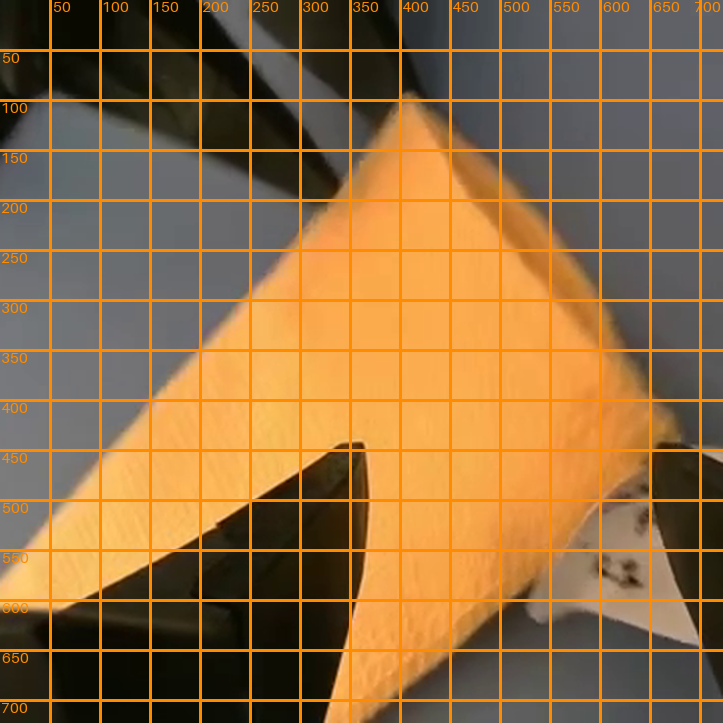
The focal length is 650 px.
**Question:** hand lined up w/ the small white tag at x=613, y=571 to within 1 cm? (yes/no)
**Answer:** no

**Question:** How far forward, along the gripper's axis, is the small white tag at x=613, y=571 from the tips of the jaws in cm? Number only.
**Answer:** 0.6

